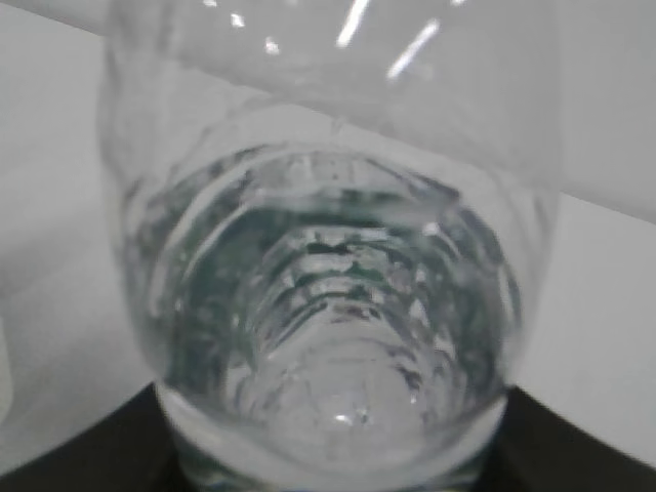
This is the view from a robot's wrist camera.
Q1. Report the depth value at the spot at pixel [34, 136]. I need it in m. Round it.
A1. approx. 0.45 m

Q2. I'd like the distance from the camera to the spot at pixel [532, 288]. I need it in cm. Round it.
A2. approx. 39 cm

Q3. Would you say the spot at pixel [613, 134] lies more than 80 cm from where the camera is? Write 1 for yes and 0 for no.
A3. 0

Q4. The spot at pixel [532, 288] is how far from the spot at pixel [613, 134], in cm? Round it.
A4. approx. 19 cm

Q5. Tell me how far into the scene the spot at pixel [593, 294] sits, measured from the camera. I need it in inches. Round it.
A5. approx. 15 in

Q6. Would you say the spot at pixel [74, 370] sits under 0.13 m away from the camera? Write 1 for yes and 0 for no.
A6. 0

